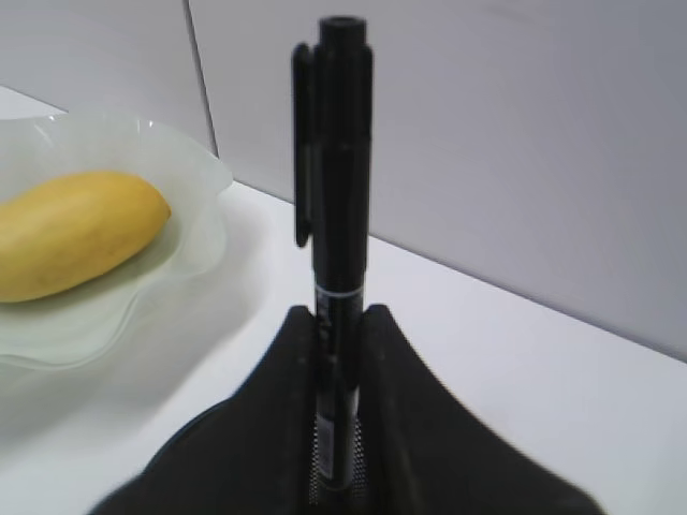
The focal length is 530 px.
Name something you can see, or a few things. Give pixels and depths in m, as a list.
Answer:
- black pen (334, 215): 0.094 m

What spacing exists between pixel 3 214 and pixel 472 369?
0.863ft

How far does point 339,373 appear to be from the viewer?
0.112 m

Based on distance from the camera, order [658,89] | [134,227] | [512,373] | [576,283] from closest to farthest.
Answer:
[658,89] < [512,373] < [576,283] < [134,227]

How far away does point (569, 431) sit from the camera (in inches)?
9.47

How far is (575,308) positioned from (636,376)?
0.046 metres

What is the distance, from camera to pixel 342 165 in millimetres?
89

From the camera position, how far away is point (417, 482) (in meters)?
0.060

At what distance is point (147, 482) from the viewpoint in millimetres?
61

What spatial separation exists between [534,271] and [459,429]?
9.47 inches

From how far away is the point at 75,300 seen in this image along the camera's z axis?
31.4 centimetres

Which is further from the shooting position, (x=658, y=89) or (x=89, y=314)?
(x=89, y=314)

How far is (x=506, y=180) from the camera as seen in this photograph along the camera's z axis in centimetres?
27.2

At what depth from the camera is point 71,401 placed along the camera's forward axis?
257mm

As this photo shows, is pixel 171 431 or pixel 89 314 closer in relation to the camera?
pixel 171 431

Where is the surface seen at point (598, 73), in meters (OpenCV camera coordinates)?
(0.104, -0.068, 0.218)

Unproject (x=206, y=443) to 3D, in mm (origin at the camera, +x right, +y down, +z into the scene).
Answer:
(-18, 27, 70)

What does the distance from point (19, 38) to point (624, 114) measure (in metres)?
0.470
